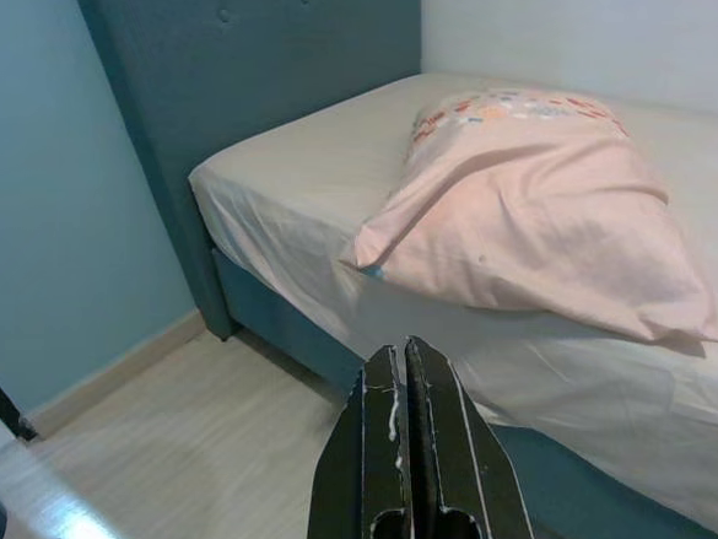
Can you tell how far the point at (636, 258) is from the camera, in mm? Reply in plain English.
The point at (636, 258) lies at roughly 504 millimetres from the camera.
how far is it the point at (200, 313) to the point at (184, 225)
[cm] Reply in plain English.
A string stretched from the point at (200, 313) to the point at (184, 225) would measure 27.2 centimetres.
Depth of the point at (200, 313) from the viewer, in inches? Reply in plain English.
The distance from the camera to the point at (200, 313) is 47.4 inches.
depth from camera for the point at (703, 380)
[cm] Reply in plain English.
The point at (703, 380) sits 47.1 centimetres from the camera.
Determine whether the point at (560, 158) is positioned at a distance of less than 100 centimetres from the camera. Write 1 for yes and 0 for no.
1
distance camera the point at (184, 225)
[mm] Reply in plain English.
From where the picture was taken, the point at (184, 225) is about 1016 millimetres away.
